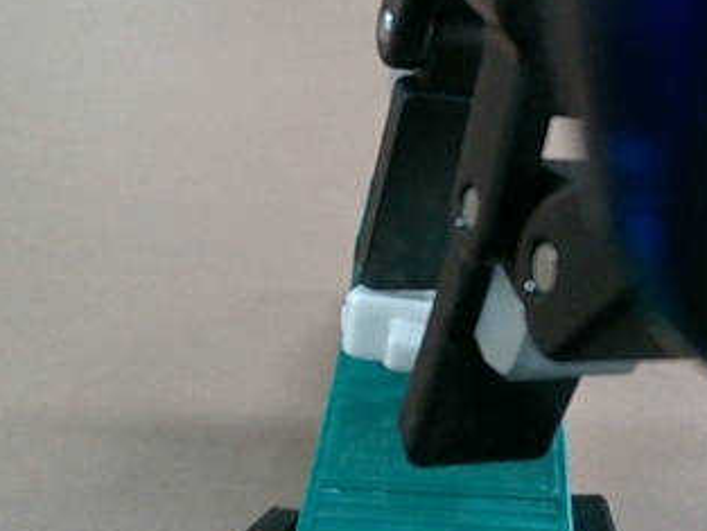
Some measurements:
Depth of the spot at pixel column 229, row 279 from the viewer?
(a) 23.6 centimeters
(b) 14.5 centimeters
(a) 23.6 centimeters

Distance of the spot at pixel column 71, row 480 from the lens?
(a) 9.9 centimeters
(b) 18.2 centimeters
(b) 18.2 centimeters

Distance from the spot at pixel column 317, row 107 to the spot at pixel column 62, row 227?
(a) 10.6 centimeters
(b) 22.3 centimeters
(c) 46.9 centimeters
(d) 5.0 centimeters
(a) 10.6 centimeters

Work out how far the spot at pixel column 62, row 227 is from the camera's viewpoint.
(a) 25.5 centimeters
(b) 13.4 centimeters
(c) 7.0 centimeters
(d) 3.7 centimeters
(a) 25.5 centimeters

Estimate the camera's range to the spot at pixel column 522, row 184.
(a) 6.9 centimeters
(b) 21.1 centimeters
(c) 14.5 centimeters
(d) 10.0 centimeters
(d) 10.0 centimeters

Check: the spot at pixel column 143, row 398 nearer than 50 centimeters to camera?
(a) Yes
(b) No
(a) Yes

